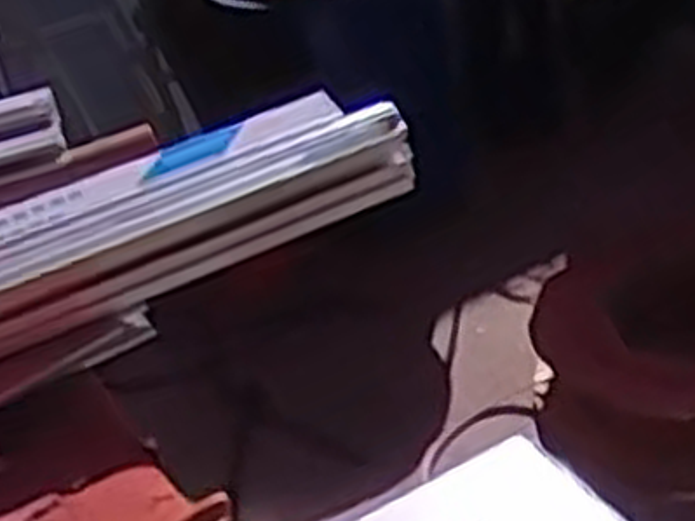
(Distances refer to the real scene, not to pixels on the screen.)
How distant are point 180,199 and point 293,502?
0.98 m

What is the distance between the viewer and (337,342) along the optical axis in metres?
2.24

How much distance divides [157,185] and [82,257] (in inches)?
3.33

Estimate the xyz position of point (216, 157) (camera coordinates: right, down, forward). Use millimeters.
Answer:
(-91, -72, 948)

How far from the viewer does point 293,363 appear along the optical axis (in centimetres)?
220.5

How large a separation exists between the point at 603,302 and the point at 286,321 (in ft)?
1.81

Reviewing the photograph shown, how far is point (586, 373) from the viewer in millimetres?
1855

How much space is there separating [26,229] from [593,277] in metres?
1.27

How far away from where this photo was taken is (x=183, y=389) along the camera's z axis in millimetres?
2108

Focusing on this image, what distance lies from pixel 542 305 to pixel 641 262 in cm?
21.8

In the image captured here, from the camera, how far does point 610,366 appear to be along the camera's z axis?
6.124 ft

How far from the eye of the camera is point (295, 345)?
221.8 centimetres

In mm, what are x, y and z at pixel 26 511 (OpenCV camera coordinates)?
(-188, 149, 800)

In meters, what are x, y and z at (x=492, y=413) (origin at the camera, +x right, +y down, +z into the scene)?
(0.215, 0.229, 1.945)

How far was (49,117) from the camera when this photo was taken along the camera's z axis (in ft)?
3.87

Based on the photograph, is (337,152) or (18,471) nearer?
(18,471)

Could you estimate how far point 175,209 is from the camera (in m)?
0.91

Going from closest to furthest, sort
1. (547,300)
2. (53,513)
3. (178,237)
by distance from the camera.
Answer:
(53,513) → (178,237) → (547,300)

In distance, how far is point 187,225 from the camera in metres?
0.89

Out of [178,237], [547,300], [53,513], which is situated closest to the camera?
[53,513]

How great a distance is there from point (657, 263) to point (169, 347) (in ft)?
2.58

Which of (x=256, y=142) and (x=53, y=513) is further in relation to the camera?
(x=256, y=142)

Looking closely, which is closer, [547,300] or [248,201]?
[248,201]
